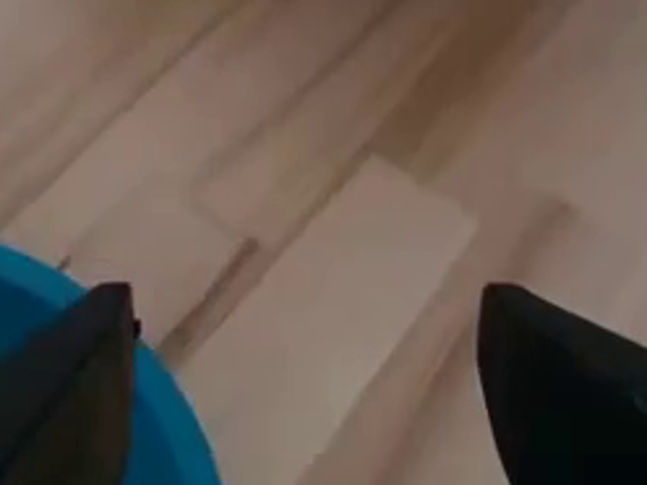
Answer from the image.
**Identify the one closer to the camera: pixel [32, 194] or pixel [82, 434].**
pixel [82, 434]

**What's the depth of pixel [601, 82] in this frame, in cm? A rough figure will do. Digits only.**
32

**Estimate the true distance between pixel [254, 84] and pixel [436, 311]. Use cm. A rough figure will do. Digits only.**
10

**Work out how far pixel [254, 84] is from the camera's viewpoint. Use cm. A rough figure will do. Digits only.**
29

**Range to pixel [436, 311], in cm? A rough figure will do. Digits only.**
27

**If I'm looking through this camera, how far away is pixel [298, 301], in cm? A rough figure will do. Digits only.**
26

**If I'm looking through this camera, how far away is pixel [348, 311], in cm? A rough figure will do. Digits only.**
26

